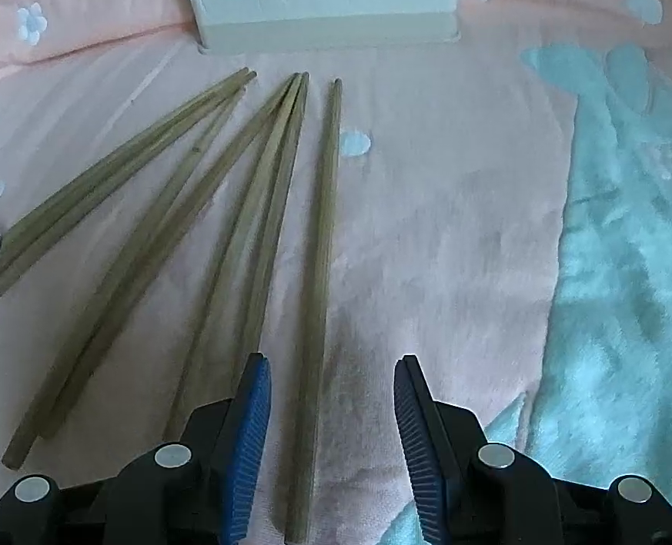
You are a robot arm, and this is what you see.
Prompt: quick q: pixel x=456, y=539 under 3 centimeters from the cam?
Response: no

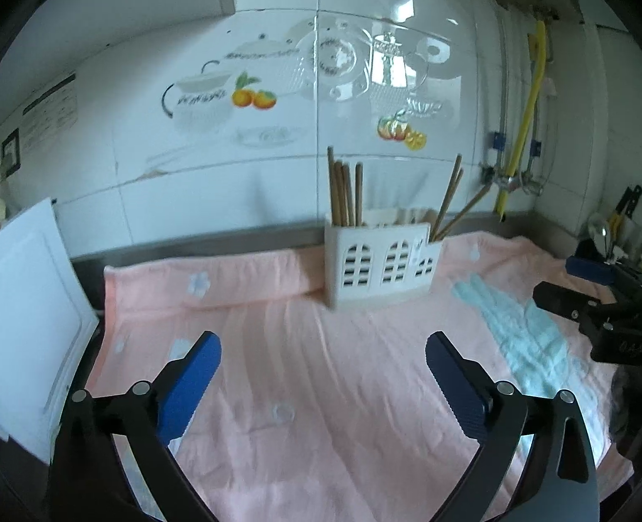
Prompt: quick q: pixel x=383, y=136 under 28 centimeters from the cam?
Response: no

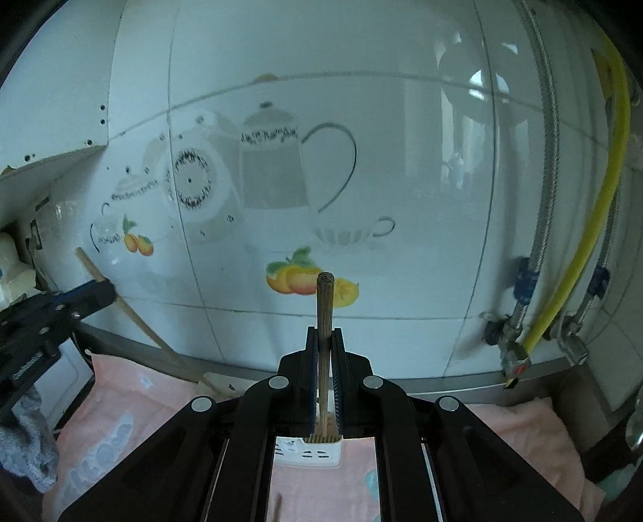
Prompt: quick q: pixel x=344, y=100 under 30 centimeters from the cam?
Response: yes

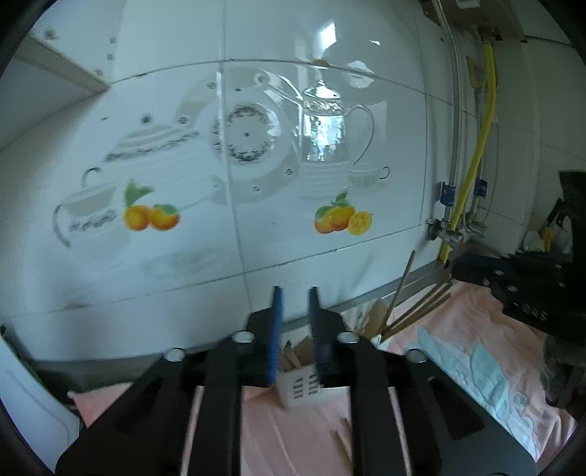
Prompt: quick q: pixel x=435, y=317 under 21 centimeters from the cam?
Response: no

